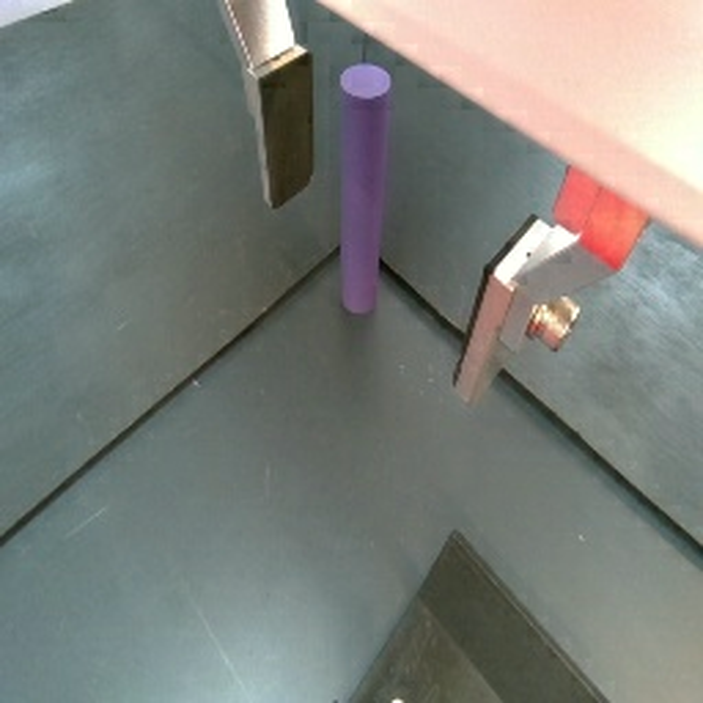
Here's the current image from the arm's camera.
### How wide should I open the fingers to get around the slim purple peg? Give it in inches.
1.1 inches

